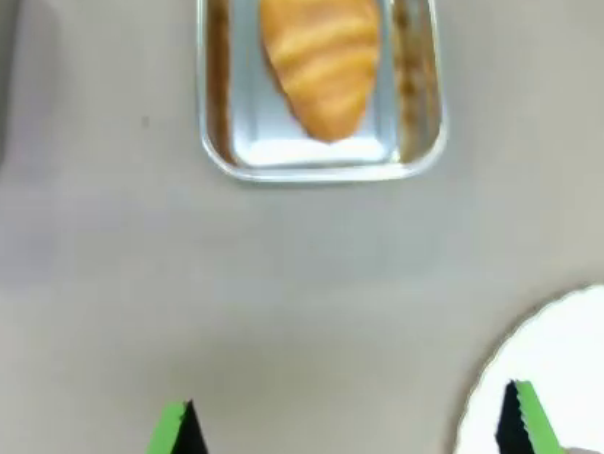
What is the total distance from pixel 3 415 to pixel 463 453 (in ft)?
0.99

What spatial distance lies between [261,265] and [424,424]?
5.68 inches

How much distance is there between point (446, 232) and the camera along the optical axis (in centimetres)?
32.1

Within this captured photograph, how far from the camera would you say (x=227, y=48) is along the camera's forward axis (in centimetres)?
31.1

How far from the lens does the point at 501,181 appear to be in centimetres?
32.6

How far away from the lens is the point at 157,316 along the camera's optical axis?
306 mm

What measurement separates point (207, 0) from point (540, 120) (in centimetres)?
22.7

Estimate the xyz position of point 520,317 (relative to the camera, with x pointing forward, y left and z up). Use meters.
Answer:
(0.321, -0.143, -0.058)

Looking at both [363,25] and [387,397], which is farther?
[387,397]

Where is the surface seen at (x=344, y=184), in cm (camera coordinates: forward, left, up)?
(31.8, -2.5, 2.6)

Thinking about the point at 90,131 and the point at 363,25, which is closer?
the point at 363,25

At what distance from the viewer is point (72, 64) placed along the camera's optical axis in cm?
31.0

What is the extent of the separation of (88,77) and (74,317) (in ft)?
0.50

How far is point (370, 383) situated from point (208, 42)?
222mm

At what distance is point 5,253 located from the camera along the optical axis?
30.1 centimetres

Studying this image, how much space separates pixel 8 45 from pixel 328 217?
0.784ft

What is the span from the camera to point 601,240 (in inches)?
12.95

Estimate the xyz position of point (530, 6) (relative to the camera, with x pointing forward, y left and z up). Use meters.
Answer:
(0.334, -0.163, 0.161)

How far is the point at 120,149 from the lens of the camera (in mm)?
309

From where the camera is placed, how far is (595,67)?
336mm
